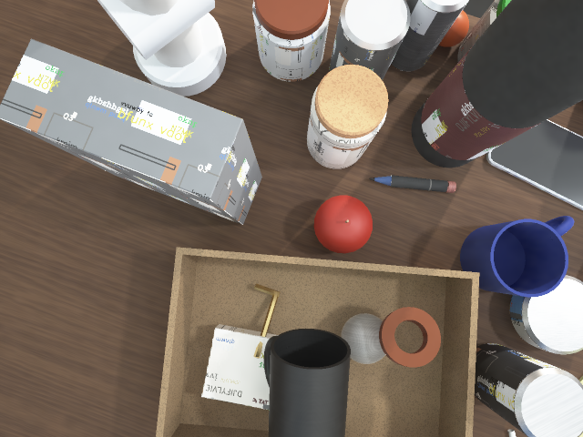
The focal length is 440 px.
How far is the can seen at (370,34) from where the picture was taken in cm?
It's about 40.5 cm away.
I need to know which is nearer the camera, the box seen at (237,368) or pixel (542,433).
Pixel (542,433), I think.
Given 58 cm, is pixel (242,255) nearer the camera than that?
yes
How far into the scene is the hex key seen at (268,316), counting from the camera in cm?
47.8 cm or so.
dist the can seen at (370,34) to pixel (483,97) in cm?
Just about 12.4 cm.
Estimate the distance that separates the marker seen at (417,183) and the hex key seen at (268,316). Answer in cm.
roughly 22.6 cm
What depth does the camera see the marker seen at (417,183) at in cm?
Maybe 50.2 cm.
